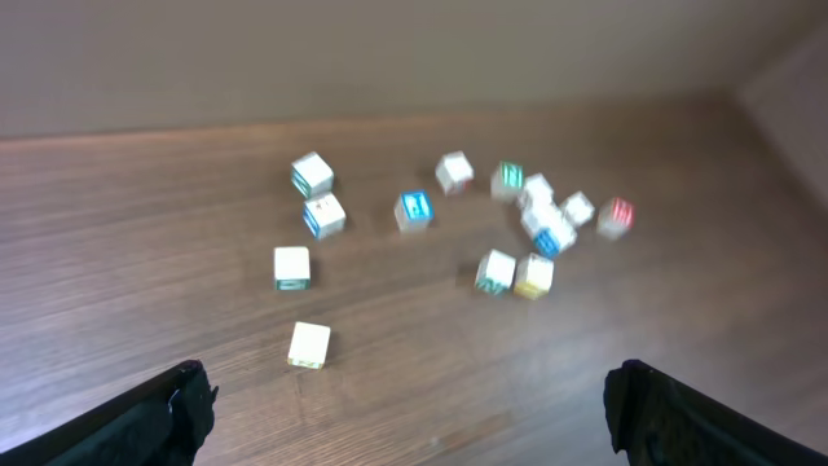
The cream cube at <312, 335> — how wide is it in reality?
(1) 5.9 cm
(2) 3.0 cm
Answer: (2) 3.0 cm
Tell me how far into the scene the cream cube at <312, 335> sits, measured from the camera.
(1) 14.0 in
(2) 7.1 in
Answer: (1) 14.0 in
